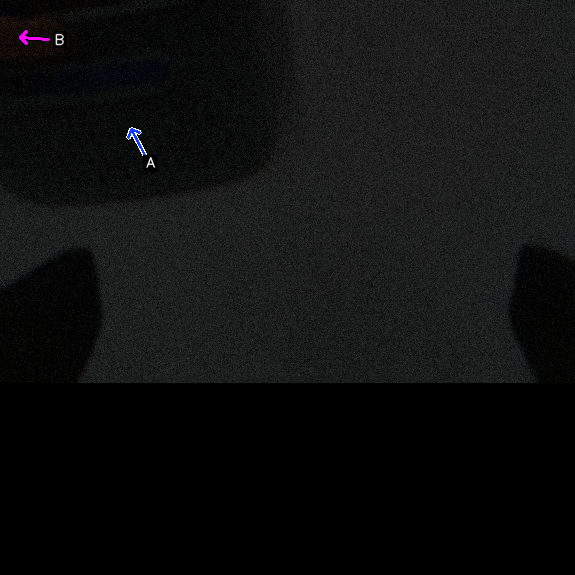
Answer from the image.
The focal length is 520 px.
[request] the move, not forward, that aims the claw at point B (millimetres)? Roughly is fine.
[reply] Left: 156 mm, then up: 27 mm
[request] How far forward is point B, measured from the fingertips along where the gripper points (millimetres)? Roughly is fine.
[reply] Approximately 195 mm
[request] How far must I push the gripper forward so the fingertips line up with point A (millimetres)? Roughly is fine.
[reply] Approximately 252 mm
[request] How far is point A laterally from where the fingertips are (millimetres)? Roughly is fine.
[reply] Left: 121 mm
